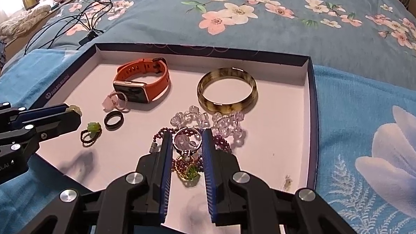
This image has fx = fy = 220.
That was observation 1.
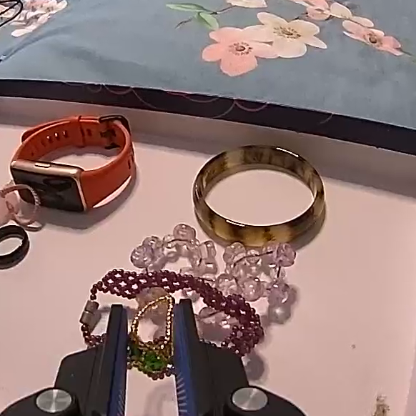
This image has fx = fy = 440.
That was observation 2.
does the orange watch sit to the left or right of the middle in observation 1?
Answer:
Left
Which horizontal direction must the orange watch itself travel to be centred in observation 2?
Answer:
Right
